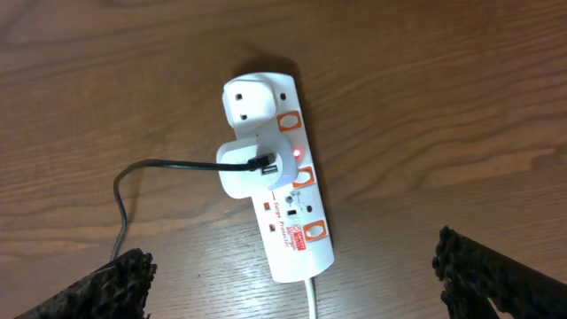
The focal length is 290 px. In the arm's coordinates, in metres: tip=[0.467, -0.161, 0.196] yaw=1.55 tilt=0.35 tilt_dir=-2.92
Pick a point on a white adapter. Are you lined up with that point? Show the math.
White adapter: pixel (260, 101)
Spot straight below the gripper: (298, 178)
Error right in the picture ≈ -0.035 m
Error up in the picture ≈ 0.071 m
Picture right, in the arm's axes = (cos(yaw), sin(yaw)) = (cos(1.55), sin(1.55)) = (0.021, 1.000)
Picture up, in the arm's axes = (-sin(yaw), cos(yaw)) = (-1.000, 0.021)
Move = error right × picture right + error up × picture up = -0.035 × (0.021, 1.000) + 0.071 × (-1.000, 0.021) = (-0.072, -0.034) m
Target = tip + move = (0.467, -0.161) + (-0.072, -0.034) = (0.395, -0.195) m
Length of the move = √((-0.072)² + (-0.034)²) = 0.080 m
Lined up (within 0.02 m)? 0.080 ≥ 0.02, so no
